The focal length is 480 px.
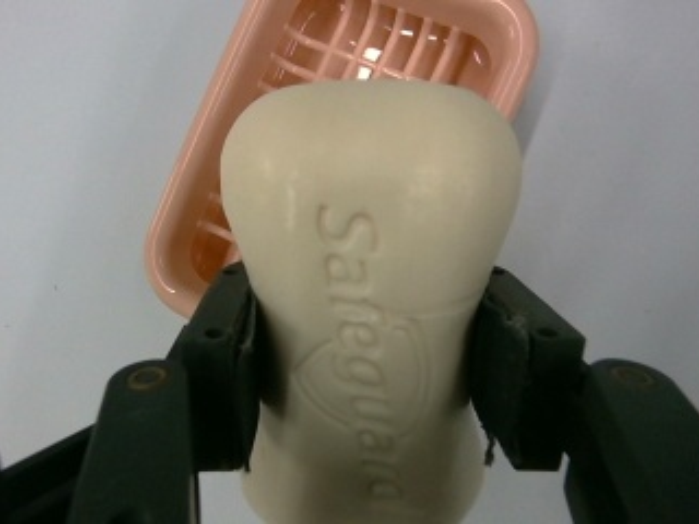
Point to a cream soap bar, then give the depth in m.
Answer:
(372, 295), 0.075 m

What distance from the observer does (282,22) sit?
0.151m

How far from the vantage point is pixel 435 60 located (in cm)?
15.1

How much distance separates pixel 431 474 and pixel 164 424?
5.0cm

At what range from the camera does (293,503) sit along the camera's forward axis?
0.287 feet

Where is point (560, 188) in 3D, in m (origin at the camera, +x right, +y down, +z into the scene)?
(0.067, -0.023, 0.156)

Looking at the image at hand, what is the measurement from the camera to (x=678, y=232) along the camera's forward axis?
0.150 metres

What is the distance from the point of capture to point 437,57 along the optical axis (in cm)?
15.1

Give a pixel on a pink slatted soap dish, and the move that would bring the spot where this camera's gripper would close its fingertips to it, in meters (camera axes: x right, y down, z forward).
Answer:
(186, 230), offset (-0.055, -0.018, 0.036)

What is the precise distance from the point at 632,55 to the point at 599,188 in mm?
43

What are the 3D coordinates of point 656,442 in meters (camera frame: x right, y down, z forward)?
(0.036, 0.021, 0.058)

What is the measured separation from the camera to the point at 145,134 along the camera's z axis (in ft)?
0.594

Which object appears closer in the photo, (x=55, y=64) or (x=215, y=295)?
(x=215, y=295)

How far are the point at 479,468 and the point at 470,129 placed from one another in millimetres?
66

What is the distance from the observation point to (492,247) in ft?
0.262

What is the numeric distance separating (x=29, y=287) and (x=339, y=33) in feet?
0.522

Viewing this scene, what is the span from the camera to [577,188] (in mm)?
155

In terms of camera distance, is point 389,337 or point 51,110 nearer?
point 389,337
